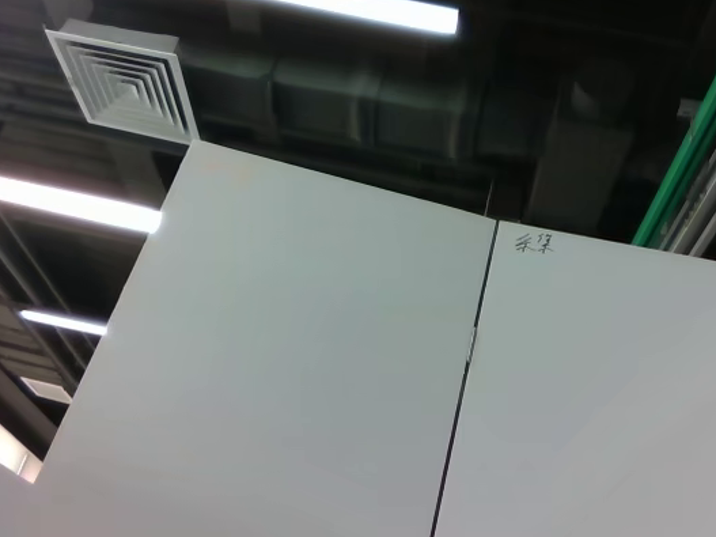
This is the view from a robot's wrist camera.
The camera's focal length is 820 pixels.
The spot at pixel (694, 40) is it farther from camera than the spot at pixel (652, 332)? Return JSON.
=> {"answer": true}
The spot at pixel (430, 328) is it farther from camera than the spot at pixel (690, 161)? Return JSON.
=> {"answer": false}
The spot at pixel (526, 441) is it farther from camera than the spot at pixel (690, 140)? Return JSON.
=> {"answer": false}
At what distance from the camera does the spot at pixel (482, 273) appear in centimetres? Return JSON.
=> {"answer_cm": 92.6}
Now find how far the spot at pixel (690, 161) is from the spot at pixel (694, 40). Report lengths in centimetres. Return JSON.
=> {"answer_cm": 37.7}
